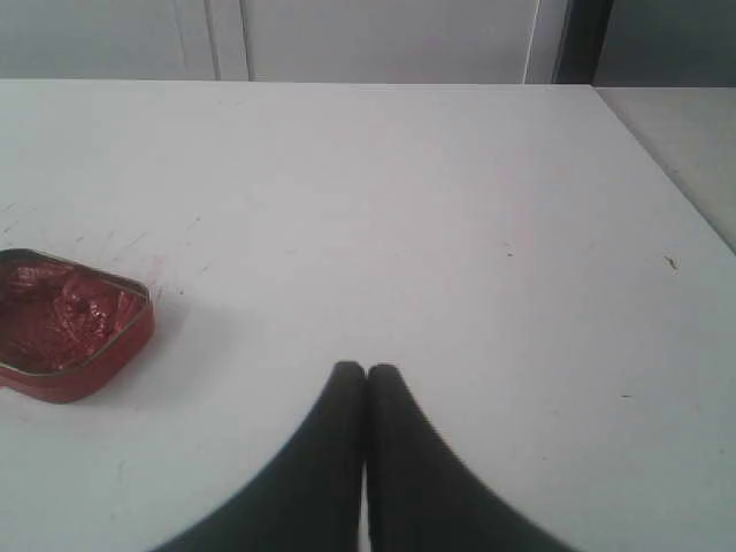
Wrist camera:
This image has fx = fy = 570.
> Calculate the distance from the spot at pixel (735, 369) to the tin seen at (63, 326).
roughly 10.5 inches
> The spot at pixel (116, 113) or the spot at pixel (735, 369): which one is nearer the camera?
the spot at pixel (735, 369)
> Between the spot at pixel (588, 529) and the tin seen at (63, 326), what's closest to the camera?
the spot at pixel (588, 529)
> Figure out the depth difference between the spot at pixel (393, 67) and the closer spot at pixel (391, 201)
roughly 8.9 inches
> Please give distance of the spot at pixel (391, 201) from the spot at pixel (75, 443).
roughly 8.0 inches
